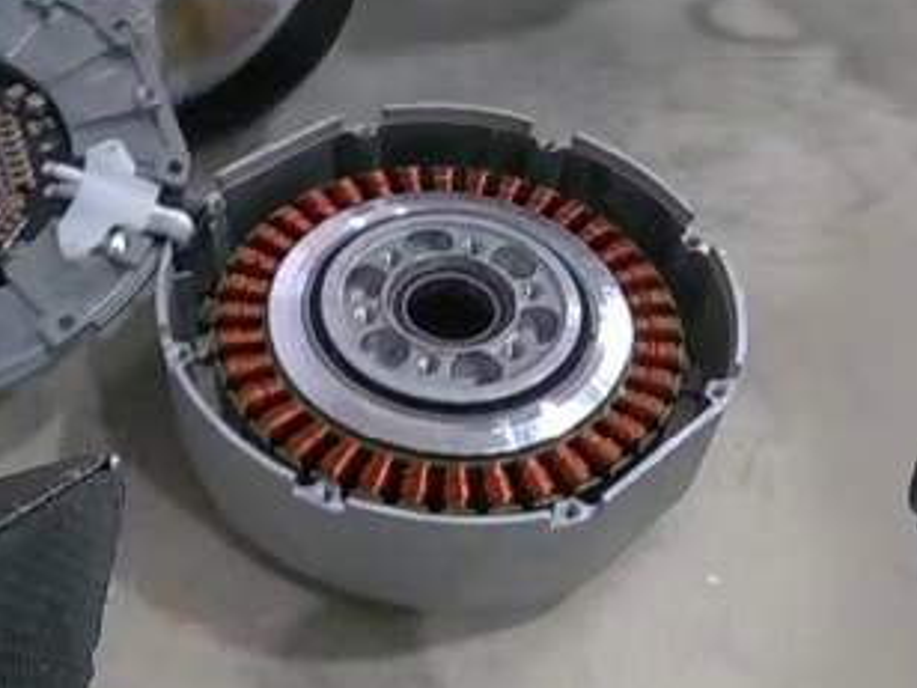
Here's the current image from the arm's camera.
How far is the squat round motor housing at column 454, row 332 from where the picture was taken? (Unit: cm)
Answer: Looks like 19.8 cm.
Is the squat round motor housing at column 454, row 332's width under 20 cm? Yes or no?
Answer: Yes.
